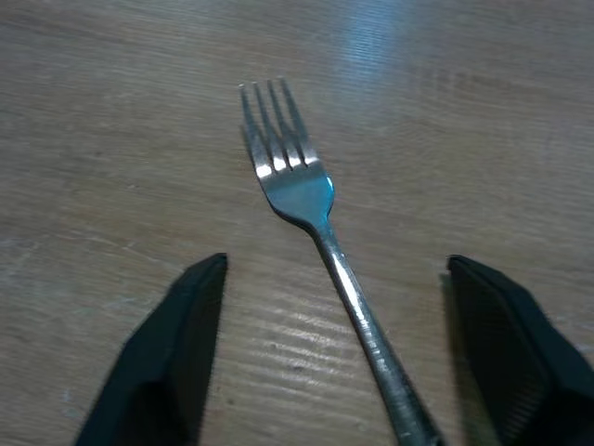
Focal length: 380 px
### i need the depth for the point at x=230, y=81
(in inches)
5.8 in

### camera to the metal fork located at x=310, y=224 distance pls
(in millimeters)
113 mm

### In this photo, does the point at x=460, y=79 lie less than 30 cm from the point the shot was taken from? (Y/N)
Y

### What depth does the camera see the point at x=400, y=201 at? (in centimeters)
12.4 cm

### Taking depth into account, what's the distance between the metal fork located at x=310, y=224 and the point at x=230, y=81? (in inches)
2.8 in

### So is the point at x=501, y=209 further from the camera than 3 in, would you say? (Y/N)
Y

